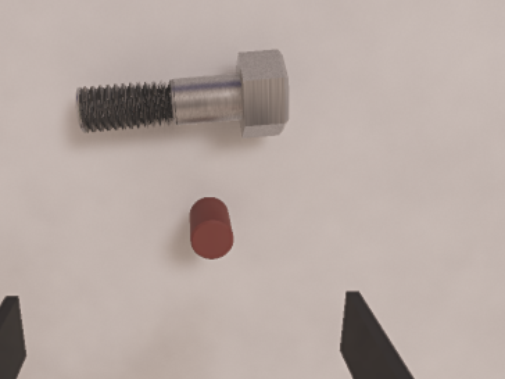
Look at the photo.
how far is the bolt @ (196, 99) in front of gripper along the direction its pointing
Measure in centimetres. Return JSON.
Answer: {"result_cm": 7.7}
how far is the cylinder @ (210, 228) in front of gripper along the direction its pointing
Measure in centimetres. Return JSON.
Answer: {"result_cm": 7.4}
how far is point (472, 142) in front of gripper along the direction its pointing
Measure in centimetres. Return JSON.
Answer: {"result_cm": 10.3}
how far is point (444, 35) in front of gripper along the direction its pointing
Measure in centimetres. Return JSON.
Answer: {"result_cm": 10.1}
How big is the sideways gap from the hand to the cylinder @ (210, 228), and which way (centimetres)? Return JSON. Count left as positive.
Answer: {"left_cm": -1.2}
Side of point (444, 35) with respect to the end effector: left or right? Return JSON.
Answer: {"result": "right"}
